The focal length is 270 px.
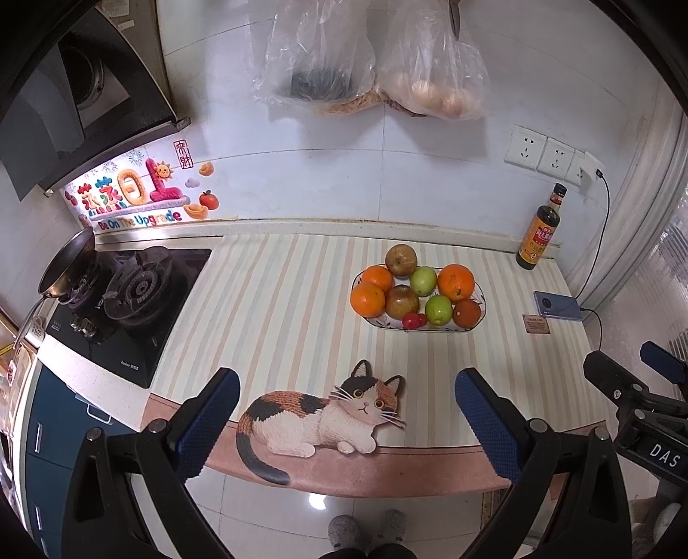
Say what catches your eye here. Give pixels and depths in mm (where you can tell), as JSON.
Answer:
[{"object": "gas stove", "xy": [129, 297], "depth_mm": 519}, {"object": "pan", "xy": [69, 267]}, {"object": "oval patterned plate", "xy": [480, 303]}]

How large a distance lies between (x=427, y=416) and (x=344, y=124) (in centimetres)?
54.6

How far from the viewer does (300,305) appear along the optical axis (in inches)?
20.85

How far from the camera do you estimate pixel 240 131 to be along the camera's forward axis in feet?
1.475

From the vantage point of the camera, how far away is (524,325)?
1.576 ft

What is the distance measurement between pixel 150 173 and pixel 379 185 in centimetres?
61.5

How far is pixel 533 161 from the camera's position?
0.415 m

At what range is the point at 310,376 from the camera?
43.6cm

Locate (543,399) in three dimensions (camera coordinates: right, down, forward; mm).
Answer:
(382, 208, 376)

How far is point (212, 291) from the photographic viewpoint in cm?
55.7

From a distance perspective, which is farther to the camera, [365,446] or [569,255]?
[569,255]

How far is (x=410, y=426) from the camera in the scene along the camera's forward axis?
37.8 cm

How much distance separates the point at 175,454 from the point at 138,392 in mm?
538

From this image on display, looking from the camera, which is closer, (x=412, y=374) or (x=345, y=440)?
(x=345, y=440)

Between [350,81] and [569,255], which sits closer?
[350,81]

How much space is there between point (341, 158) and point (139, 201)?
2.077 ft

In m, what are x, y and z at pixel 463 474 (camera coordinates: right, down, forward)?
(0.187, 0.291, 0.316)

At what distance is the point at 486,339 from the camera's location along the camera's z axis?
1.530 feet
